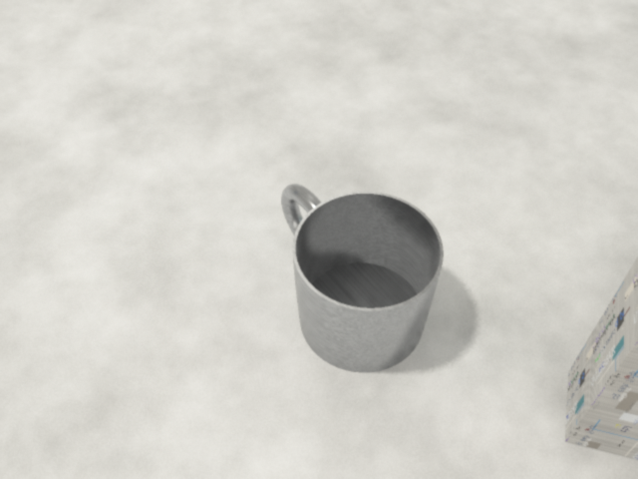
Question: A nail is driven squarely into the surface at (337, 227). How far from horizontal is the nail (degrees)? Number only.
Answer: 2

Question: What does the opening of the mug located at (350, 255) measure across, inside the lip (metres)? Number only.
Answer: 0.073

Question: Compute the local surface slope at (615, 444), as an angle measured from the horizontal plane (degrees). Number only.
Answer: 90

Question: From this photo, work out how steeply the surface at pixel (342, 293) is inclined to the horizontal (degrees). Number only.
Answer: 0

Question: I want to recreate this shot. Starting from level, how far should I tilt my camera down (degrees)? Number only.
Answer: 52

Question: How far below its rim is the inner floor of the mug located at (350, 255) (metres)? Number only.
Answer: 0.061

